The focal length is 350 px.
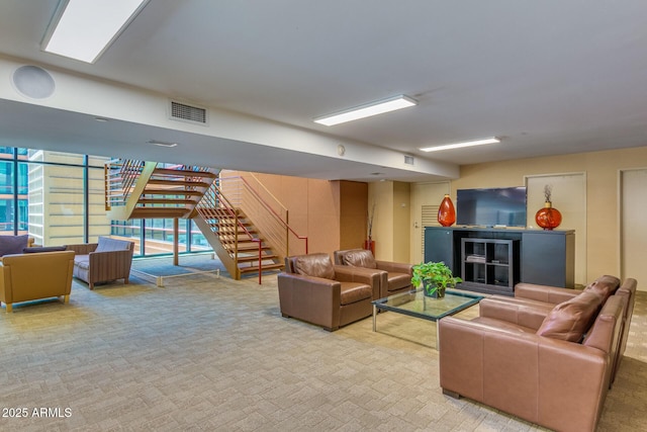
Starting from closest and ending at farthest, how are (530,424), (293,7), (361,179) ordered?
(293,7), (530,424), (361,179)

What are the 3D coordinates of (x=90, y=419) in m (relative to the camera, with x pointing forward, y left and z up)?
(2.36, 1.58, -1.38)

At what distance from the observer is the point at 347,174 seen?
697 centimetres

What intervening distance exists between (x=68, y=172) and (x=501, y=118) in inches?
378

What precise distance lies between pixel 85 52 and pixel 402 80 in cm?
240

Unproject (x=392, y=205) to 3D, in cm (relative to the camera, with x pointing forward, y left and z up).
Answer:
(816, -162, 24)

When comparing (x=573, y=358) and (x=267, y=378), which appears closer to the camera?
(x=573, y=358)

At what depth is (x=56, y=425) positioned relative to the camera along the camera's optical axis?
7.52 feet

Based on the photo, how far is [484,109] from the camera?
3771 millimetres

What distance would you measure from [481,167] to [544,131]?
2884 mm

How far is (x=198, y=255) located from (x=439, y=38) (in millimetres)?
9787

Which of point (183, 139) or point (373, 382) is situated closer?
point (373, 382)

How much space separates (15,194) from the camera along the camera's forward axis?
7.82m

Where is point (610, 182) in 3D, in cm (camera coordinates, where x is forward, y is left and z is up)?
(609, -501, 58)

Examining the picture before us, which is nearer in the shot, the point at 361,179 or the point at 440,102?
the point at 440,102

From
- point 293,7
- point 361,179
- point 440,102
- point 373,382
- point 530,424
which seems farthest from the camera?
point 361,179

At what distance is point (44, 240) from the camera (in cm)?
834

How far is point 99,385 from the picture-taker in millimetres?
2807

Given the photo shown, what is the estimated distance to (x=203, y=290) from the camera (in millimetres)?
6168

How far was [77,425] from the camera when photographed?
7.53 feet

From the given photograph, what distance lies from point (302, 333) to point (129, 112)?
9.39 feet

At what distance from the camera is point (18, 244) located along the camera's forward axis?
6602 mm

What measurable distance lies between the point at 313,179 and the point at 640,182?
20.2 ft
